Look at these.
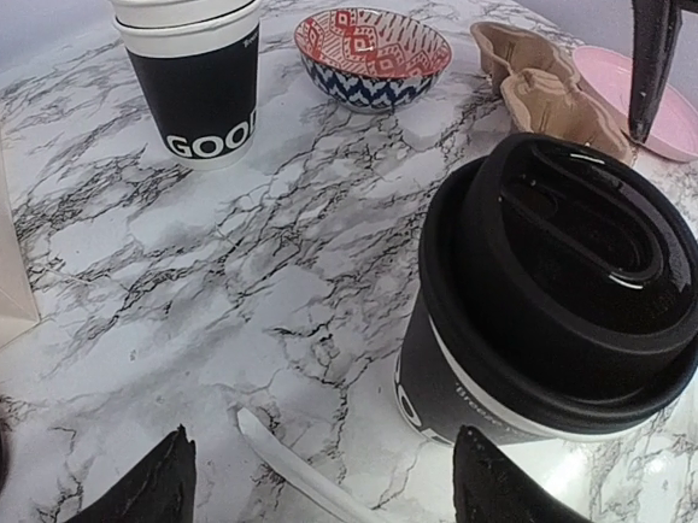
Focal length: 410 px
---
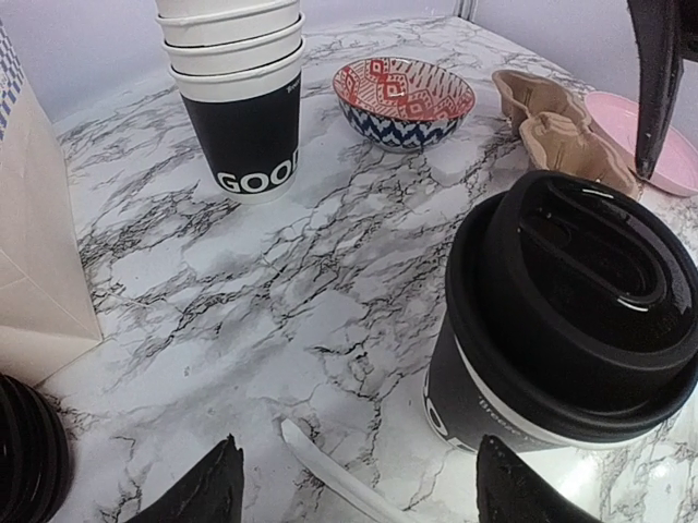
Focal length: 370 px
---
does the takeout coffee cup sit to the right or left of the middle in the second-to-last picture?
Right.
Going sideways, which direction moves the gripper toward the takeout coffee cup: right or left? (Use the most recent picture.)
Right.
